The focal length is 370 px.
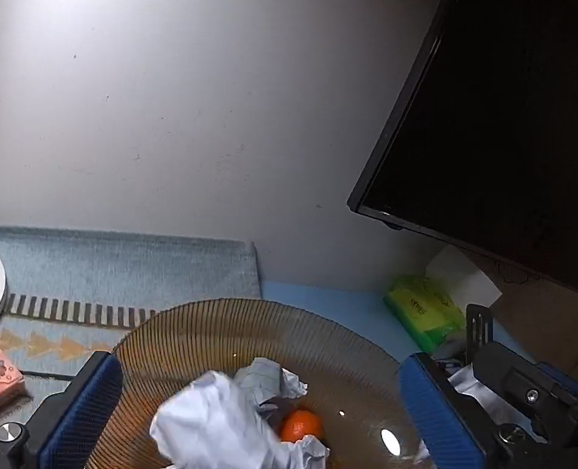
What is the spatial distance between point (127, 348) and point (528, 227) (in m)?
0.54

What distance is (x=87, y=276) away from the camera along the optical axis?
32.9cm

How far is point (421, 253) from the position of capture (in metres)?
0.58

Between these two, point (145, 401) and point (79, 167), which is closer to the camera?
point (145, 401)

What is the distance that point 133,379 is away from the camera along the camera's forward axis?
205 mm

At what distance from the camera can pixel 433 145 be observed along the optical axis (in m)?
0.33

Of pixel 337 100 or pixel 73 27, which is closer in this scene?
pixel 73 27

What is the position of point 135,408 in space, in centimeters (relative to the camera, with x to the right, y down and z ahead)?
(-9.5, 10.9, 19.9)

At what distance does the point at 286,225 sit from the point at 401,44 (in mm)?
258

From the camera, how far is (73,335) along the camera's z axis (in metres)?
0.26

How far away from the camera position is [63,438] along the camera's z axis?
0.06 meters

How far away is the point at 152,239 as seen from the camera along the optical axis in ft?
1.26

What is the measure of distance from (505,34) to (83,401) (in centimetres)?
42.4

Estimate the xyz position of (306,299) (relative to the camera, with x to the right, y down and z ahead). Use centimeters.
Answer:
(2.4, 8.6, 48.8)

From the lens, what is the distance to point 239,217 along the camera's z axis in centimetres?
41.8

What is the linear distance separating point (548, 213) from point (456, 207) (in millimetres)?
241

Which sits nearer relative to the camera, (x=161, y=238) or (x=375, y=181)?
(x=375, y=181)

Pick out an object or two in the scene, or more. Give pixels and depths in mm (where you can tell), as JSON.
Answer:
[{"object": "ribbed amber glass bowl", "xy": [202, 318]}, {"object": "crumpled white paper ball", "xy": [226, 448], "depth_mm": 146}]
